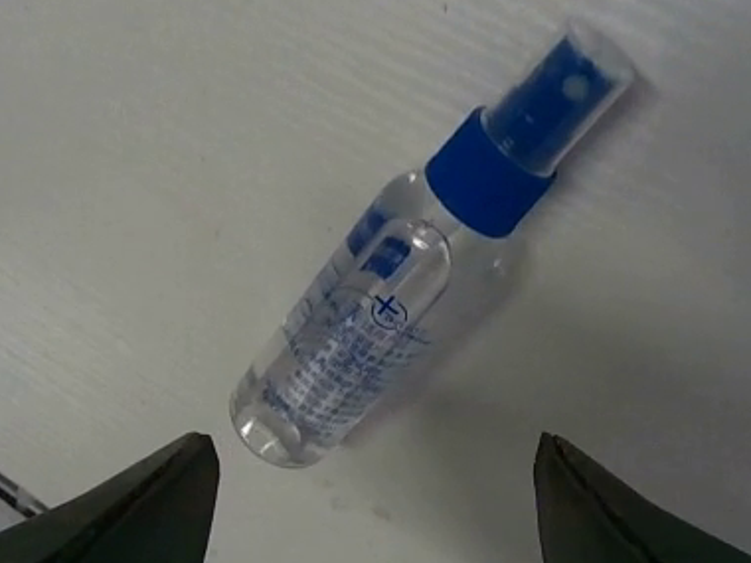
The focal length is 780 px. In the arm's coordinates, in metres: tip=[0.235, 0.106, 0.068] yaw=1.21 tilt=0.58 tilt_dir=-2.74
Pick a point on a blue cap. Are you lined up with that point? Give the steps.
Blue cap: at (493, 170)
Spot straight below the gripper: (478, 334)
Error right in the picture ≈ 0.010 m
Error up in the picture ≈ 0.048 m
Picture right, in the arm's axes = (cos(yaw), sin(yaw)) = (cos(1.21), sin(1.21)) = (0.353, 0.936)
Picture up, in the arm's axes = (-sin(yaw), cos(yaw)) = (-0.936, 0.353)
Move = error right × picture right + error up × picture up = 0.010 × (0.353, 0.936) + 0.048 × (-0.936, 0.353) = (-0.041, 0.026) m
Target = tip + move = (0.235, 0.106) + (-0.041, 0.026) = (0.194, 0.132) m
Length of the move = √((-0.041)² + 0.026²) = 0.049 m
Lined up (within 0.02 m)? 0.049 ≥ 0.02, so no
